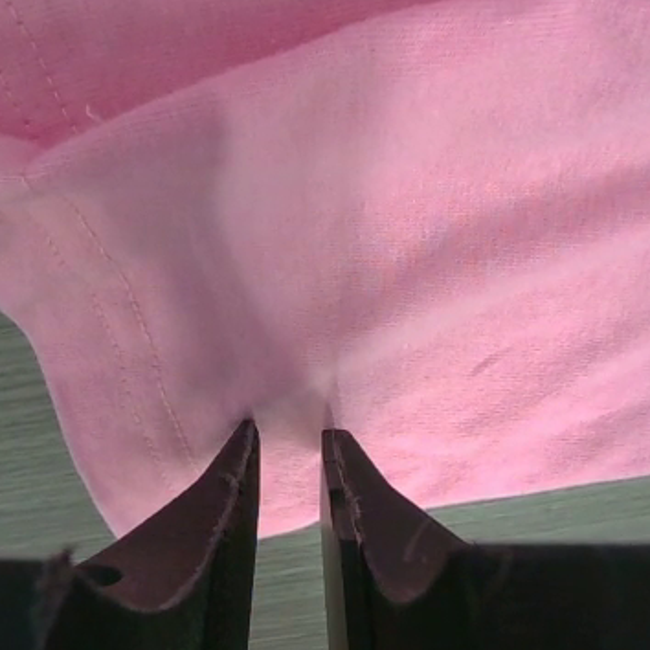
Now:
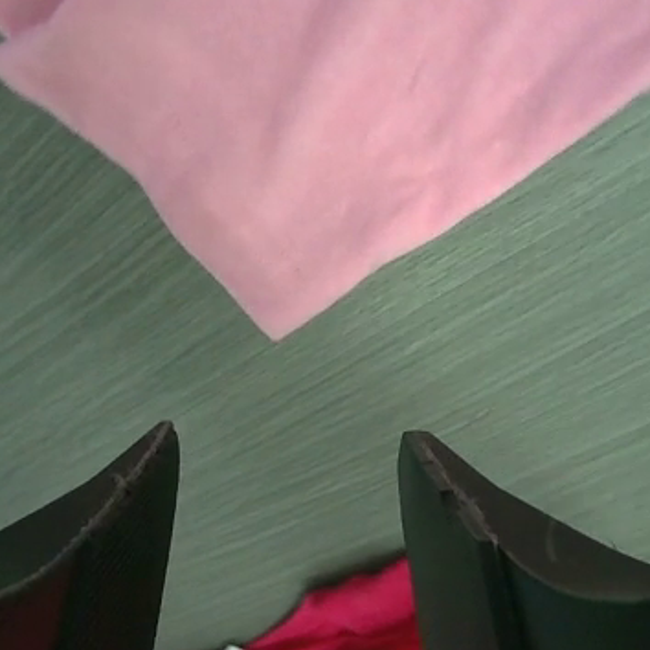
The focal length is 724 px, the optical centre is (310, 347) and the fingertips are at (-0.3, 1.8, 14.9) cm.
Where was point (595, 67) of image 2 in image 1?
out of view
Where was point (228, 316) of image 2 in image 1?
[70, 498]
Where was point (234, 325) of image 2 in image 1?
[73, 508]
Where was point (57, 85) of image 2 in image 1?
out of view
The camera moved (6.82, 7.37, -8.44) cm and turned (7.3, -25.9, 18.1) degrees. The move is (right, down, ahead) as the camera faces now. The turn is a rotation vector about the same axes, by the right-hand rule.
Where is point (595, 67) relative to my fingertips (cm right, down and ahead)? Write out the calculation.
Match in image 1: out of view, so can't triangulate
Estimated depth ~ 19.1 cm
Right of the camera = (x - centre x) * depth / focal length = (595 - 310) * 19.1 / 724 = 7.5 cm
Down from the camera = (y - centre y) * depth / focal length = (67 - 347) * 19.1 / 724 = -7.4 cm
From the fingertips = (right, down, depth) - fingertips = (7.5, -7.4, 19.1) - (-0.3, 1.8, 14.9) = (7.8, -9.2, 4.2) cm
Between the fingers? no
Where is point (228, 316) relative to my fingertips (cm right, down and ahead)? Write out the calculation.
Match in image 1: (70, 498)
Lens distortion: small
With the camera's turn undone = (70, 498) rotated by (-7.3, 25.9, -18.1) degrees = (473, 608)
Shift in y = 608 - 316 = 292 px
Pixels from centre = 608 - 347 = 261 px
Depth = (focal length * move down - pixels from centre * move ahead) / shift = (724 * 7.37 - 261 * (-8.44)) / 292 = (5335.88 - (-2202.84)) / 292 = 7538.72 / 292 = 25.8 cm
Right of the camera = (x - centre x) * depth / focal length = (228 - 310) * 25.8 / 724 = -2.9 cm
Down from the camera = (y - centre y) * depth / focal length = (316 - 347) * 25.8 / 724 = -1.1 cm
From the fingertips = (right, down, depth) - fingertips = (-2.9, -1.1, 25.8) - (-0.3, 1.8, 14.9) = (-2.6, -2.9, 10.9) cm
Between the fingers? no
